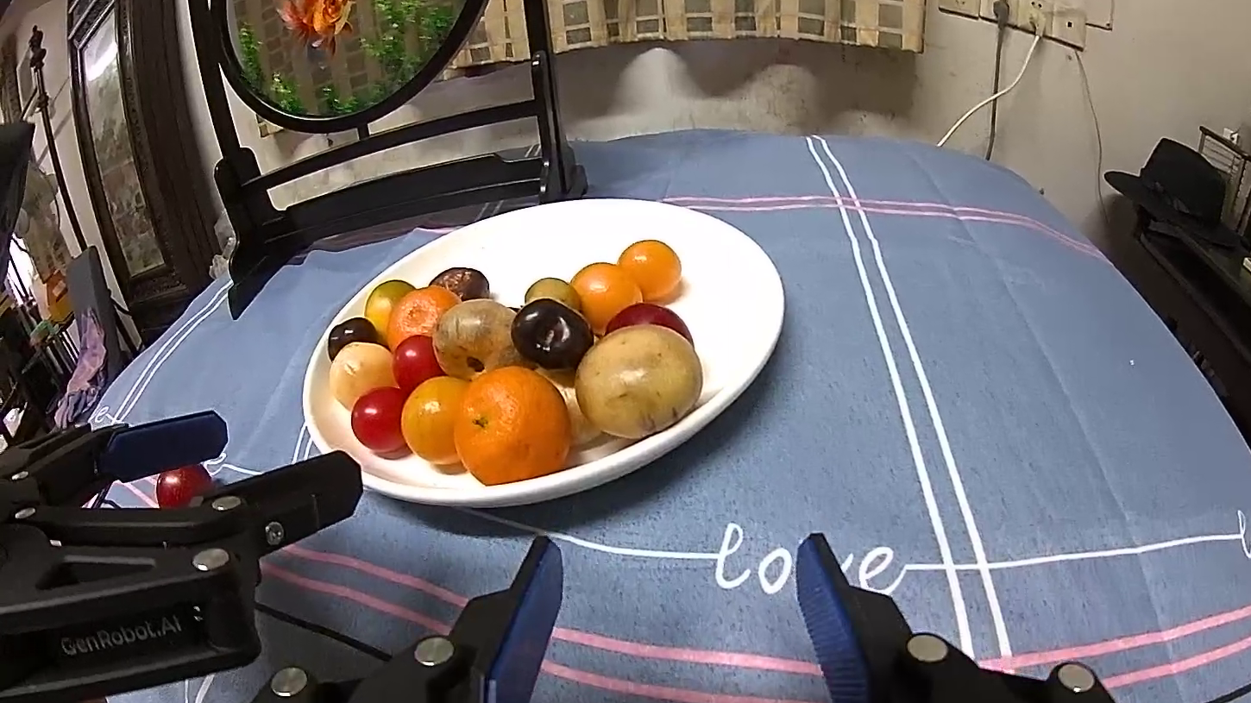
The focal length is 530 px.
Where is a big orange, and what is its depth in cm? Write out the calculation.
Position in the image: (515, 423)
Opposite edges: (499, 367), (522, 479)
Size in pixels = sqrt((522 - 499)^2 + (479 - 367)^2) = 114 px
Real size ≈ 4.0 cm
Depth = focal length * real size / size in pixels = 530 * 4.0 / 114 = 18.6 cm
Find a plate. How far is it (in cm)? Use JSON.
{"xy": [731, 299], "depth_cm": 27.2}
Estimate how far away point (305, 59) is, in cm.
28.9
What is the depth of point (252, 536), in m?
0.084
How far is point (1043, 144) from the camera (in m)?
0.808
